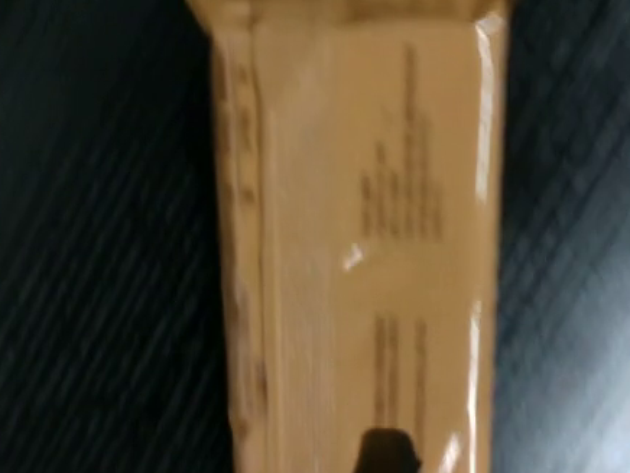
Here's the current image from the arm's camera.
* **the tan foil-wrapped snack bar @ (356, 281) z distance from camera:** 17 cm
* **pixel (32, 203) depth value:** 19 cm
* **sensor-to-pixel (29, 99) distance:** 18 cm
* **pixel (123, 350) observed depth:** 19 cm
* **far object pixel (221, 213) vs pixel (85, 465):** pixel (85, 465)
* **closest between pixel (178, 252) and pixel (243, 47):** pixel (243, 47)
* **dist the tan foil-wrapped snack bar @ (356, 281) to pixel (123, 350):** 6 cm
